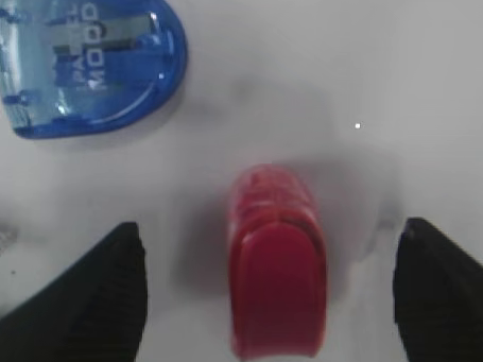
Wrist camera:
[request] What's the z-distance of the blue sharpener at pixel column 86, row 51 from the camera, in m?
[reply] 0.110
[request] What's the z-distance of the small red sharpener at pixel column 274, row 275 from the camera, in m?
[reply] 0.099
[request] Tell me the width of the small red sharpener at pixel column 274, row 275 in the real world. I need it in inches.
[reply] 0.8
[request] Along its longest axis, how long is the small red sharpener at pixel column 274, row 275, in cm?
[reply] 4.3
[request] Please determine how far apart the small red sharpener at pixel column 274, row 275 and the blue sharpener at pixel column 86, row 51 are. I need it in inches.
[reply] 2.4
